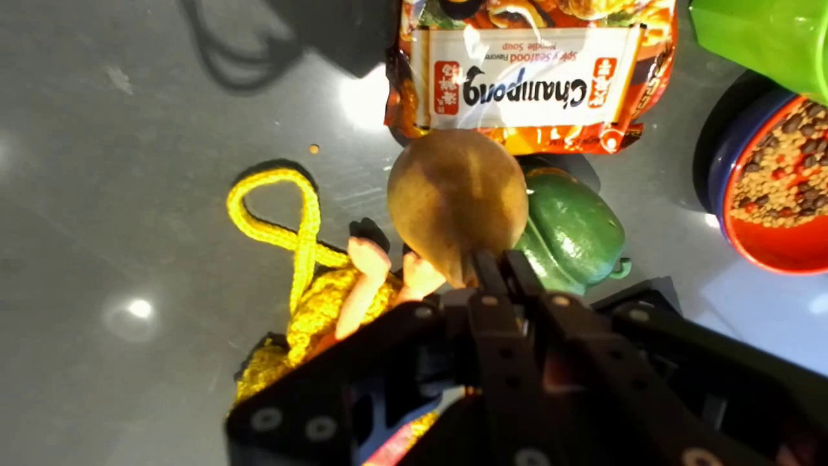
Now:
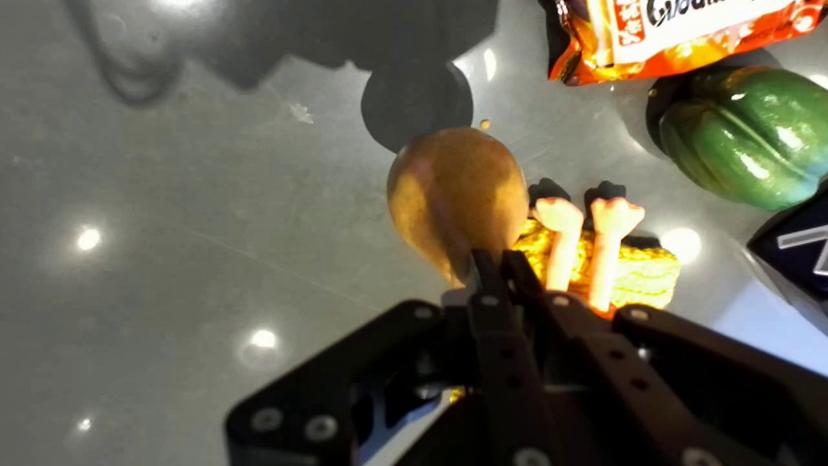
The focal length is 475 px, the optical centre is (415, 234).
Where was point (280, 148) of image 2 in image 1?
[90, 109]
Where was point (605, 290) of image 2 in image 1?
hidden
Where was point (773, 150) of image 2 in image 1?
[548, 251]
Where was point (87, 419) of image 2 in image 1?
out of view
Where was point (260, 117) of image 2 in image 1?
[72, 70]
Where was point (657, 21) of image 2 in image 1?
[471, 100]
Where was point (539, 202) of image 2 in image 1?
[351, 240]
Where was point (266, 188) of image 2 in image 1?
[67, 146]
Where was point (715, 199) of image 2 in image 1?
hidden
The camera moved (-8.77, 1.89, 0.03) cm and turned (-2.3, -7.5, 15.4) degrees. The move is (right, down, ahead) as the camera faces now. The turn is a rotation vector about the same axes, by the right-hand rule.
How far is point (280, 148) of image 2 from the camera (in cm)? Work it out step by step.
In image 1: (90, 109)
Lens distortion: small
With the camera's turn undone = (90, 109) rotated by (2.3, 7.5, -15.4) degrees = (150, 176)
Shift in x = 150 - 280 = -130 px
Pixels from centre = 150 - 415 = -265 px
Depth = (focal length · move right - pixels from centre · move ahead) / shift = (475 · (-8.77) - (-265) · 0.03) / (-130) = (-4165.75 - (-7.95)) / (-130) = -4157.8 / (-130) = 32.0 cm
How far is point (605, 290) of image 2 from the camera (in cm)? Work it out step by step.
In image 1: hidden, so can't triangulate
Estimated depth ≈ 32.5 cm
